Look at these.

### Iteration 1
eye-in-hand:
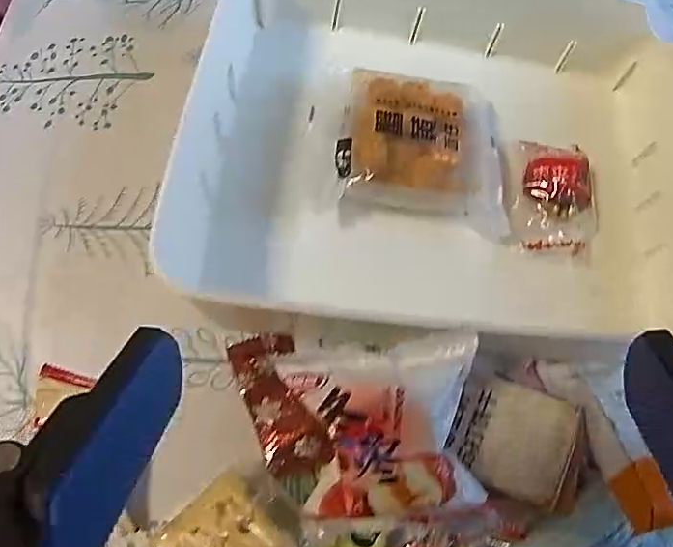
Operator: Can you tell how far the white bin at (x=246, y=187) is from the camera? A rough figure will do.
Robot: 0.37 m
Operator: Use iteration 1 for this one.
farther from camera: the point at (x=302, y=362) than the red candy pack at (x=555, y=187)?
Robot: No
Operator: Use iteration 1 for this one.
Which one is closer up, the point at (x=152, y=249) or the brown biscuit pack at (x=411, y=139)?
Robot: The point at (x=152, y=249)

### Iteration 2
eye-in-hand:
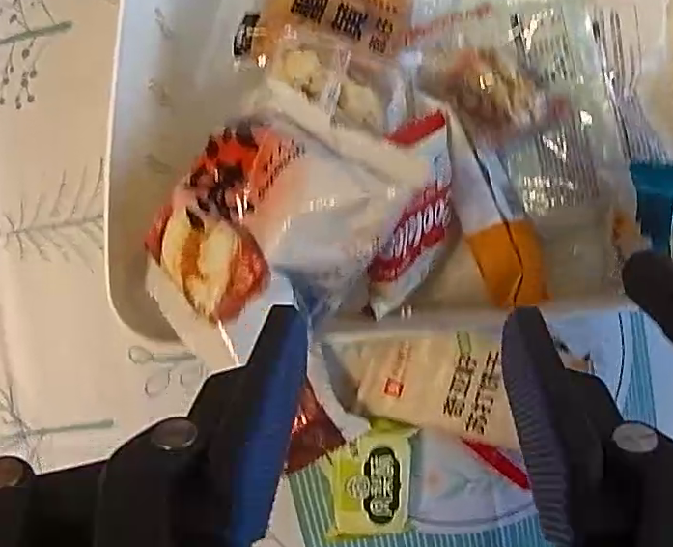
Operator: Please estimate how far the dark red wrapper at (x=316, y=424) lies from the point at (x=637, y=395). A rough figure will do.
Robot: 0.21 m

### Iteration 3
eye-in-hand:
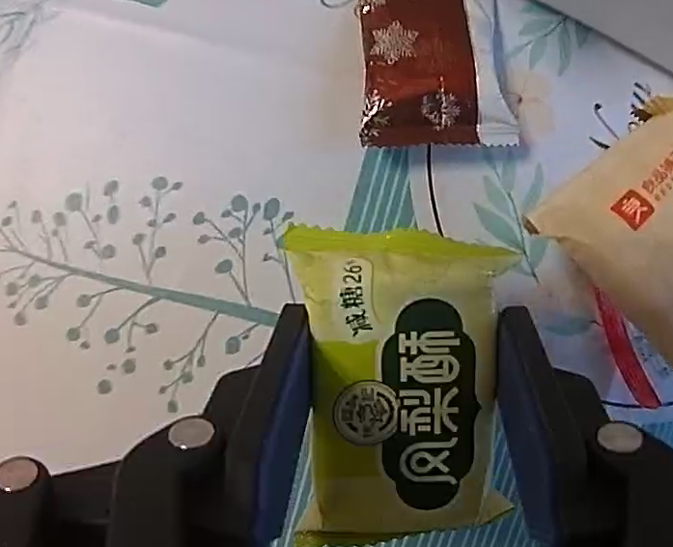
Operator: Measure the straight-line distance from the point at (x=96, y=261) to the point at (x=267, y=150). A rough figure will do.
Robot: 0.07 m
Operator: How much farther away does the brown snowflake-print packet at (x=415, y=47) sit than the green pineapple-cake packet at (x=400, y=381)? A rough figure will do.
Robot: 0.07 m
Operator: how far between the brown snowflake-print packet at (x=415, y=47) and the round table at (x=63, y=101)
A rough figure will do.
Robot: 0.13 m
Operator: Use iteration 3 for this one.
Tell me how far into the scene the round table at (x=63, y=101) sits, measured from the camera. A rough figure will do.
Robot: 0.20 m
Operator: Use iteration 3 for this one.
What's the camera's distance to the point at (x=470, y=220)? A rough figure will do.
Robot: 0.21 m
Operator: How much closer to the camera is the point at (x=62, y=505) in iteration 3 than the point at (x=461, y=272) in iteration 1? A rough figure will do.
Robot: 0.29 m
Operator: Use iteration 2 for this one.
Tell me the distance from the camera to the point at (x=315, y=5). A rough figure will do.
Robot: 0.27 m
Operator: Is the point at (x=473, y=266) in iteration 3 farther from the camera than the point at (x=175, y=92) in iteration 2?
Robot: No
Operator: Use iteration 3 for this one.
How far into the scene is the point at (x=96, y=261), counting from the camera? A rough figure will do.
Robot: 0.20 m
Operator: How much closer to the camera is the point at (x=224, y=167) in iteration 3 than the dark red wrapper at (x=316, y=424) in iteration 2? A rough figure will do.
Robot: 0.10 m
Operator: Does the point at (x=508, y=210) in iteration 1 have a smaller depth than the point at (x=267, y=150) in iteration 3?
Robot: No
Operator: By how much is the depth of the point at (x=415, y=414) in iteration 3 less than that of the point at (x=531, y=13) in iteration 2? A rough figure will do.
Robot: 0.17 m
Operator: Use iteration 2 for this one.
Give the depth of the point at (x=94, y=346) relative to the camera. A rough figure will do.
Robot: 0.31 m
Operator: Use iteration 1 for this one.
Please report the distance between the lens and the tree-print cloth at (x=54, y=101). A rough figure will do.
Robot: 0.38 m
